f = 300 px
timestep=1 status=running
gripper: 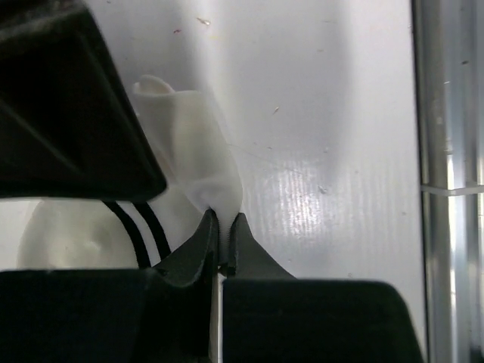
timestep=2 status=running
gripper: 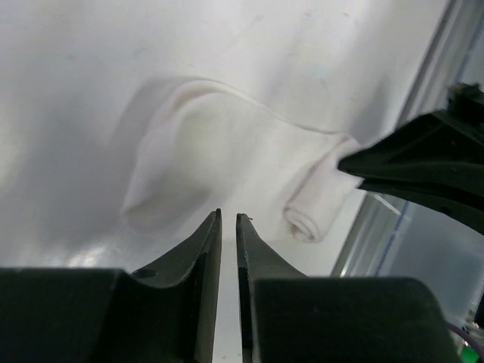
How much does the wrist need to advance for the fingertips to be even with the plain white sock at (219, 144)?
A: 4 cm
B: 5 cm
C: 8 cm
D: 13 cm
B: 5 cm
